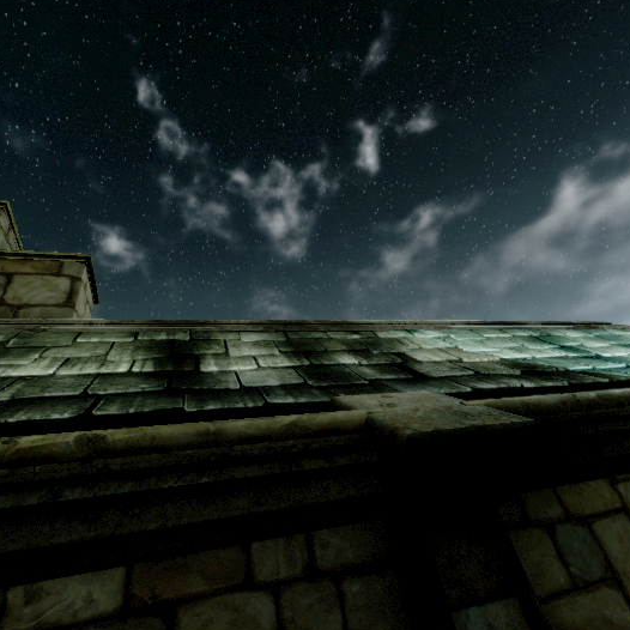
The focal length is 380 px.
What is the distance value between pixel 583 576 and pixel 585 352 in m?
2.81

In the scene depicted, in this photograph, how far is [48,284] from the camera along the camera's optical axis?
3.90 metres

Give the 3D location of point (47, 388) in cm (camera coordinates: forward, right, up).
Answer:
(223, -153, -43)

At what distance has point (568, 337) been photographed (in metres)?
4.61

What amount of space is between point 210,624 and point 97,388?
4.59ft

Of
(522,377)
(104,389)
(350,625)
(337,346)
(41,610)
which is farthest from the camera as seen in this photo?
(337,346)

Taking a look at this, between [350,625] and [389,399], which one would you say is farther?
[389,399]

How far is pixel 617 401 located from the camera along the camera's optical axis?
2287 mm

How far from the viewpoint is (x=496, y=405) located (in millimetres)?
2043

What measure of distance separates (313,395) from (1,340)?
2475mm

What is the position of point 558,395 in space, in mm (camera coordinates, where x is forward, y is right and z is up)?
(2213, 1424, -474)

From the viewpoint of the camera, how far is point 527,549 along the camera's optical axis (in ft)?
6.12

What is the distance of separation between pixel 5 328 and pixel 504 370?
4.07m

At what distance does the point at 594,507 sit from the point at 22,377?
3.44m

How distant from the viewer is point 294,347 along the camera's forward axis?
3376mm

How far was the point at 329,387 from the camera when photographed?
2.52m

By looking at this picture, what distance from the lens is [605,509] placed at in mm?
2105

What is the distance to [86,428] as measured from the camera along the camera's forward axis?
1.82 m

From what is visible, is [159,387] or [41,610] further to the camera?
[159,387]

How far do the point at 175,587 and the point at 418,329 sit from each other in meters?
3.40

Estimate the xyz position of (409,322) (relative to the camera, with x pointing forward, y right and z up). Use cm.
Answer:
(460, 114, -10)

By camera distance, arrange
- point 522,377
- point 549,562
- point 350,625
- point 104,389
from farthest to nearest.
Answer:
point 522,377 → point 104,389 → point 549,562 → point 350,625

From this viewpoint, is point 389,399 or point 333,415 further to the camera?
point 389,399
